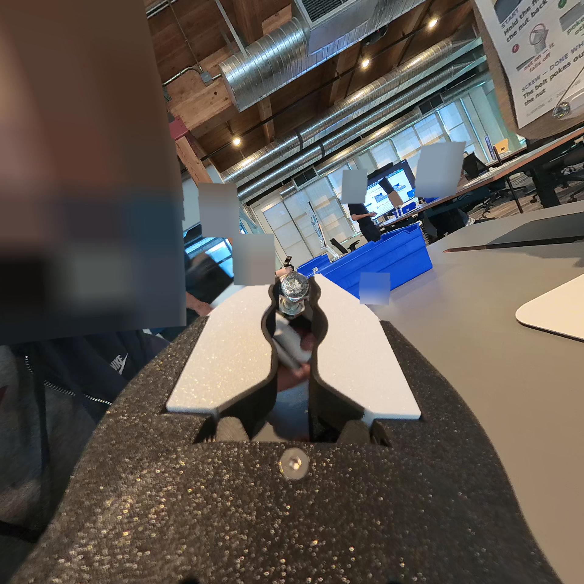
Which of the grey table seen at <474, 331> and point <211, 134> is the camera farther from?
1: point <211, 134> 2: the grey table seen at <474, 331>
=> 1
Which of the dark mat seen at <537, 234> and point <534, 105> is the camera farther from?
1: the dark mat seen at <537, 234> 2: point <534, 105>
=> 1
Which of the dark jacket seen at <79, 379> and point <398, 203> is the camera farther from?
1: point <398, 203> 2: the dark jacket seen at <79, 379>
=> 1
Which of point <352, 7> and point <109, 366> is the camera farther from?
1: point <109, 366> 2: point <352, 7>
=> 2
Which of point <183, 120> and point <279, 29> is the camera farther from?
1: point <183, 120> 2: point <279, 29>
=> 1
